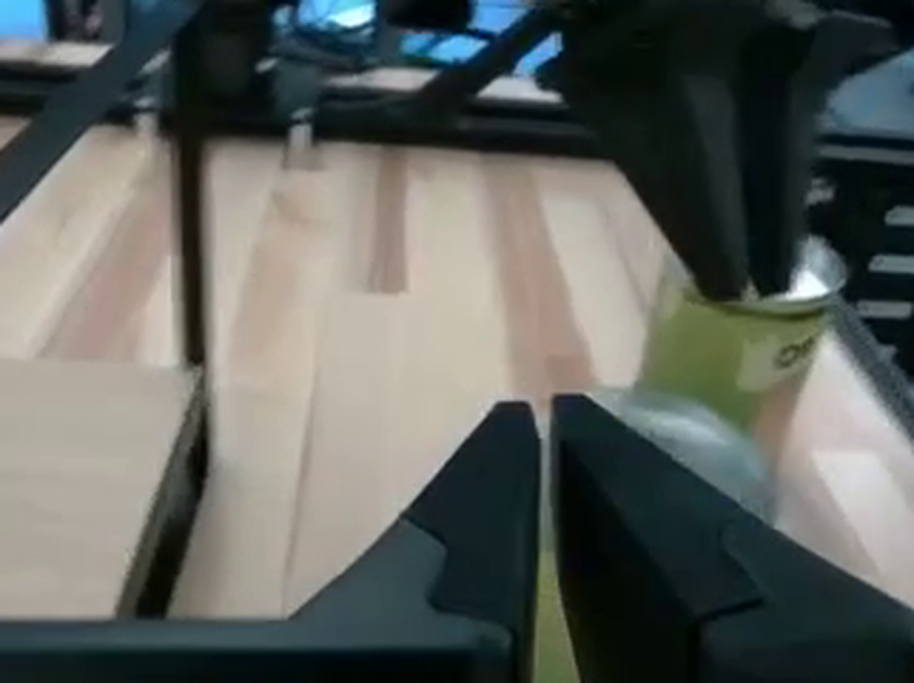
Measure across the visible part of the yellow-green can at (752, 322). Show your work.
Physical span ≈ 6.1 cm
Edges: (661, 286), (814, 348)
Apparent span = √((814 - 661)² + (348 - 286)²) = 165 px
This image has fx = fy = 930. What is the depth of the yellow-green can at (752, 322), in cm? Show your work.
Distance from the camera = focal length · physical span / apparent span = 930 · 6.1 / 165 = 34.4 cm
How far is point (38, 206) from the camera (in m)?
0.544
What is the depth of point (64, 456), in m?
0.295
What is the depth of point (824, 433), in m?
0.422
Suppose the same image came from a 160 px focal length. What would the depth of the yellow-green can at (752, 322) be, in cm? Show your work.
Distance from the camera = focal length · physical span / apparent span = 160 · 6.1 / 165 = 5.9 cm
